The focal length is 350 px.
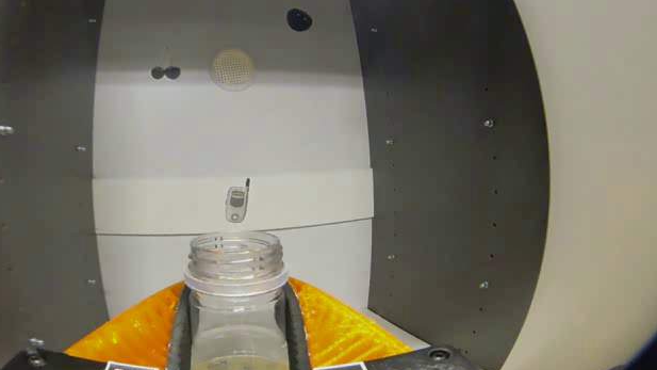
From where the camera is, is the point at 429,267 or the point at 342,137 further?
the point at 342,137

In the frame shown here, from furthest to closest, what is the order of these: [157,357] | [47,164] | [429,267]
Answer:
[429,267]
[47,164]
[157,357]

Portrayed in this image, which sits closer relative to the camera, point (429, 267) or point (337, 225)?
point (429, 267)

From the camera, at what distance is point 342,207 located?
1.513 ft

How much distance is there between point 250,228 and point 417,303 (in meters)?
0.230

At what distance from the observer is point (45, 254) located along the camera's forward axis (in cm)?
19.2

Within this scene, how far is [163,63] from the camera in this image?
0.352 metres

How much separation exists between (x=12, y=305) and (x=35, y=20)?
227mm

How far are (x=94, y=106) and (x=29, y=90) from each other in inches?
7.05

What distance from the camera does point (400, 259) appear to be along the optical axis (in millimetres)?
414

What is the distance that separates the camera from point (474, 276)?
29.2 cm

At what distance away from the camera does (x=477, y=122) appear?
279 millimetres

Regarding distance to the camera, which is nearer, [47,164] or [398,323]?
[47,164]

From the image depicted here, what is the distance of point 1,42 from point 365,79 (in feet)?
1.407

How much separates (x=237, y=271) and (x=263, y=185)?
12.13 inches

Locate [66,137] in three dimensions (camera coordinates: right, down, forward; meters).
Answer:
(-0.238, -0.042, 0.242)

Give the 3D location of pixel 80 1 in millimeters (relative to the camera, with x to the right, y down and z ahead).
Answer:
(-240, -203, 224)

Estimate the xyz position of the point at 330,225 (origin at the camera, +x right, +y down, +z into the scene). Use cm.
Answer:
(0.4, 6.2, 45.9)

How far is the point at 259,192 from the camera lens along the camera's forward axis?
0.414m

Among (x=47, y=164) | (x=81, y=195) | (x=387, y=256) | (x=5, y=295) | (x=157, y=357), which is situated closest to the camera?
(x=157, y=357)

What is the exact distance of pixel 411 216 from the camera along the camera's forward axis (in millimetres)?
390

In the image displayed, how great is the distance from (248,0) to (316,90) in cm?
17.0

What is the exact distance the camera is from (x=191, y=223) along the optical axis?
1.261 feet
